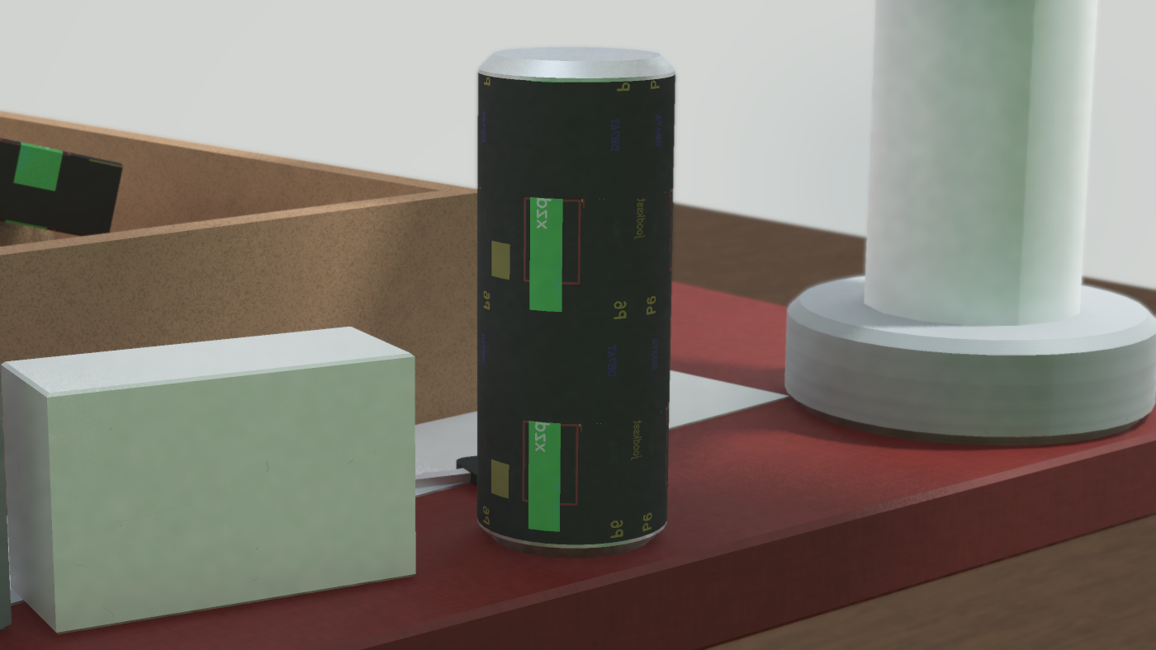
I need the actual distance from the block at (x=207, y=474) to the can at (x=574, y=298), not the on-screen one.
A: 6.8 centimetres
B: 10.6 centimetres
B
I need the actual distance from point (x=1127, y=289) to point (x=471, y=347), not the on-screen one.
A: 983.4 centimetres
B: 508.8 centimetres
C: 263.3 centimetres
B
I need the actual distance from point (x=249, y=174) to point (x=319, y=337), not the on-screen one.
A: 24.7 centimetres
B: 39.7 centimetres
A
